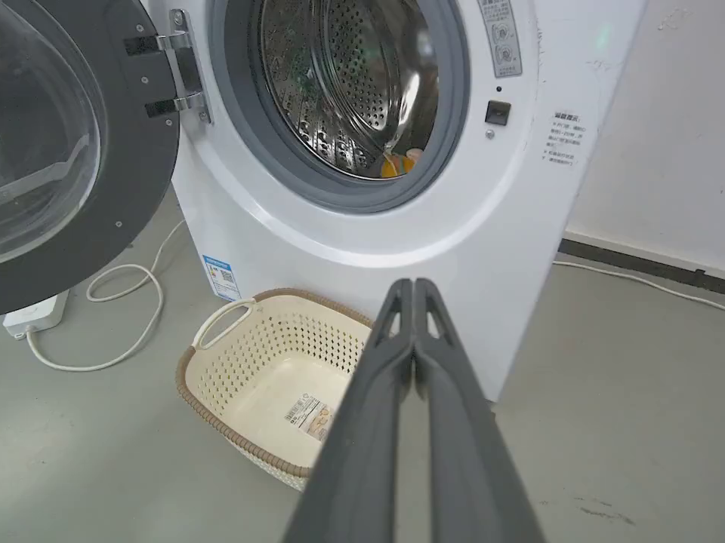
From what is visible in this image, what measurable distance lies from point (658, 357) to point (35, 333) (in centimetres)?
129.1

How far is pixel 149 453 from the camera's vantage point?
60.4cm

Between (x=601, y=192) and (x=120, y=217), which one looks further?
(x=601, y=192)

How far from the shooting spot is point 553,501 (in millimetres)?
511

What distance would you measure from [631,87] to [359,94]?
568 millimetres

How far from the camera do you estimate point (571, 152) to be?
32.7 centimetres

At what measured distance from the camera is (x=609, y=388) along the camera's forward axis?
0.64m

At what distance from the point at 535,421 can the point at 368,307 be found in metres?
0.35

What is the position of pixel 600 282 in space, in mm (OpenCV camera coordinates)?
(593, 28, 859)

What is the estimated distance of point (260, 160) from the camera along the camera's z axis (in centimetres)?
55.9

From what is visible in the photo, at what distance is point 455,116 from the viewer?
1.248ft

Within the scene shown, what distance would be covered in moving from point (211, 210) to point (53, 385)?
0.44 meters

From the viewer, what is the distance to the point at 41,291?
505 mm

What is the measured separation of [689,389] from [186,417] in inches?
36.09

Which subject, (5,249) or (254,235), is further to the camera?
(254,235)

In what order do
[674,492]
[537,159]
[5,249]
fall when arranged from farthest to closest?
[674,492]
[5,249]
[537,159]

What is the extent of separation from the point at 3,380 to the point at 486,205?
0.91 m

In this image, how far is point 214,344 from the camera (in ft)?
1.96

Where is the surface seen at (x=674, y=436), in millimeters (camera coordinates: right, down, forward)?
(531, 284, 561)

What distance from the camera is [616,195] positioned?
80.0cm

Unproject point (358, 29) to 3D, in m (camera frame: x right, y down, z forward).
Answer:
(-0.009, -0.491, 0.740)

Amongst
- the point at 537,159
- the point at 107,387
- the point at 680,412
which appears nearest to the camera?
the point at 537,159

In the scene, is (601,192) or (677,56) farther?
(601,192)
